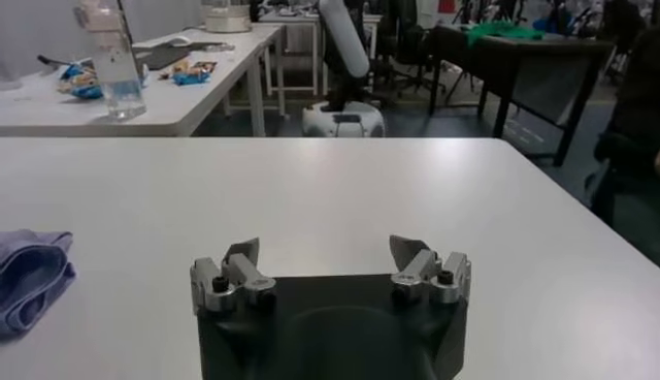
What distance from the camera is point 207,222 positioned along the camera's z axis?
379mm

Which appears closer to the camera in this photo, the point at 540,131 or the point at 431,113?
the point at 540,131

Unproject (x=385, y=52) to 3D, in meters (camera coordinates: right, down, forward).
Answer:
(0.554, -1.519, 3.663)

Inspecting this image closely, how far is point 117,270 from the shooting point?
1.026 ft

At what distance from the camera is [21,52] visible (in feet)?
5.906

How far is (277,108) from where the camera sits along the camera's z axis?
3.271 meters

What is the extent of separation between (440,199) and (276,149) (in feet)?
0.884

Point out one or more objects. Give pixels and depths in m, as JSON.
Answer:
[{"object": "lavender T-shirt", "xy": [31, 274], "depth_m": 0.277}]

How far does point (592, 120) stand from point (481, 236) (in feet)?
11.520

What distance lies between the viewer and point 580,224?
37.9cm

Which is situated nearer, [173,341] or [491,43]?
[173,341]

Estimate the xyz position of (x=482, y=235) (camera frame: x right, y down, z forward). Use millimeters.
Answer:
(157, 44, 360)

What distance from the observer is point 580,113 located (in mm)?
2058

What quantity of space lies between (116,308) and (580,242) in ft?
1.449

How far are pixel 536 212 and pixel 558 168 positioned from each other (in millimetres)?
2193

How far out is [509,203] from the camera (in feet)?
1.360

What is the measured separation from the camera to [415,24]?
11.789 feet

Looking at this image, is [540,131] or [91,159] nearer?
[91,159]
